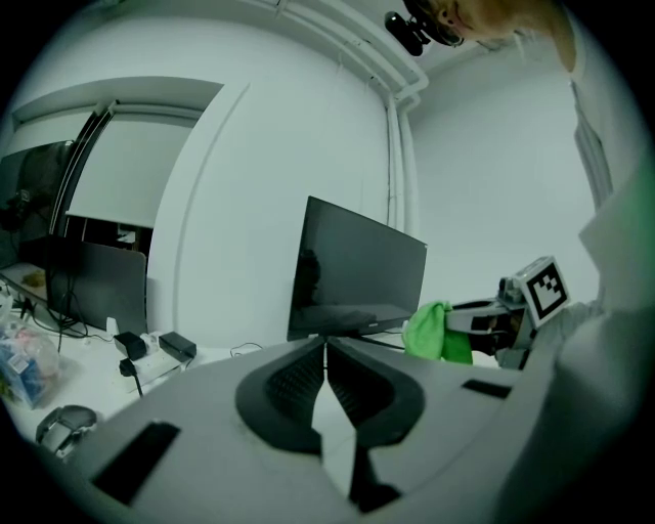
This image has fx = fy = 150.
From the lens, the spot at pixel (229, 259) is about 482 millimeters away.
From the lens, the spot at pixel (405, 186) is about 1057 millimeters away.
From the lens, the spot at pixel (258, 339) is about 519 millimeters away.
From the lens, the spot at pixel (289, 287) is about 599 millimeters away.
From the lens, the spot at pixel (220, 295) is about 462 millimeters away.
